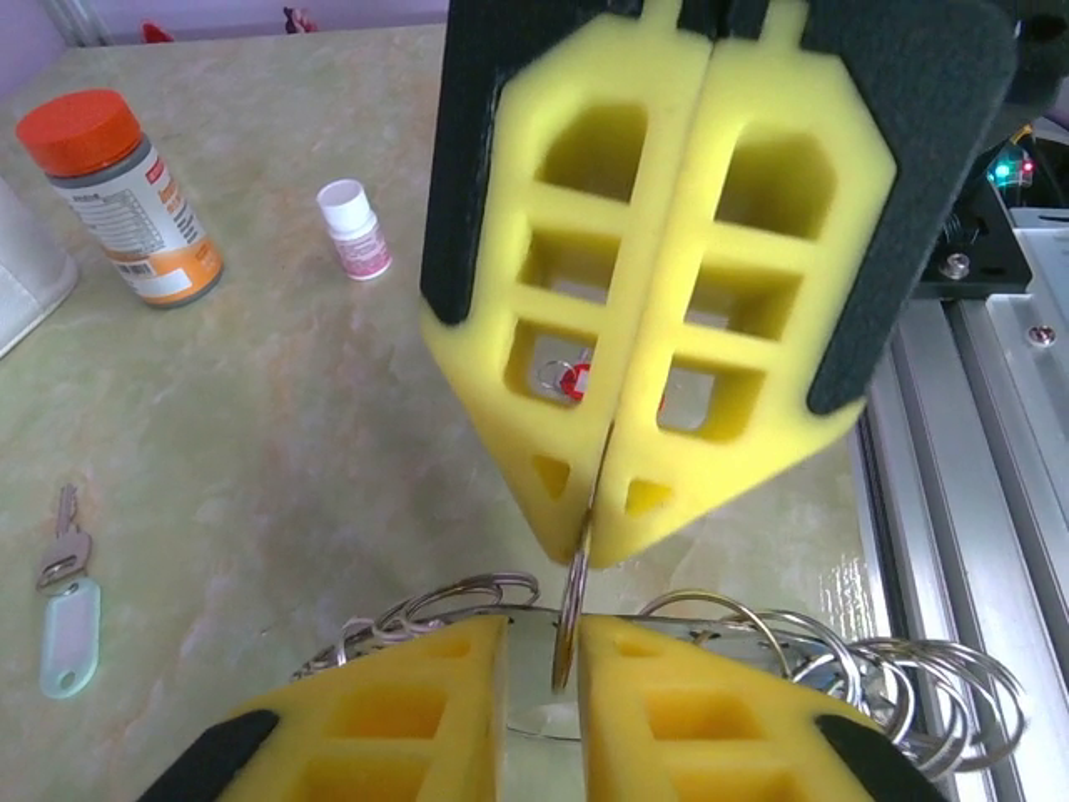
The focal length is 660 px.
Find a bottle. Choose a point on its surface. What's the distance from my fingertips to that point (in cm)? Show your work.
Where the fingertips would meet: pixel (542, 605), depth ≈ 9.5 cm
Bottle: pixel (84, 137), depth ≈ 31.2 cm
Ahead = object depth - fingertip depth = 31.2 - 9.5 = 21.7 cm
Right of the fingertips ≈ -21.7 cm
Down from the fingertips ≈ -15.6 cm
Distance = √(ahead² + right² + down²) = √(21.7² + (-21.7)² + (-15.6)²) = 34.4 cm
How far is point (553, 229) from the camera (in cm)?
7.1
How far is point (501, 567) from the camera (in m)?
0.261
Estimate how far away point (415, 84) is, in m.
0.537
